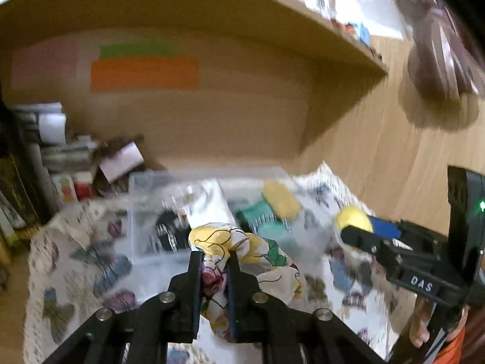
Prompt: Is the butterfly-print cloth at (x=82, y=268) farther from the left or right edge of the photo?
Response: Right

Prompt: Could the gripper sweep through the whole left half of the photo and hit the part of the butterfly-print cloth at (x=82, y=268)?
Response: Yes

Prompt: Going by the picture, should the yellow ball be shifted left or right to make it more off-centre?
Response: Right

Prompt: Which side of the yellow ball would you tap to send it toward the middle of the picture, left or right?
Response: Right

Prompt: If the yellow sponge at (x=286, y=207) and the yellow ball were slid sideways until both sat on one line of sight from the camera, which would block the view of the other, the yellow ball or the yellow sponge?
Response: The yellow ball

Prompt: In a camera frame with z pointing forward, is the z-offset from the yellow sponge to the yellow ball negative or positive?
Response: Negative

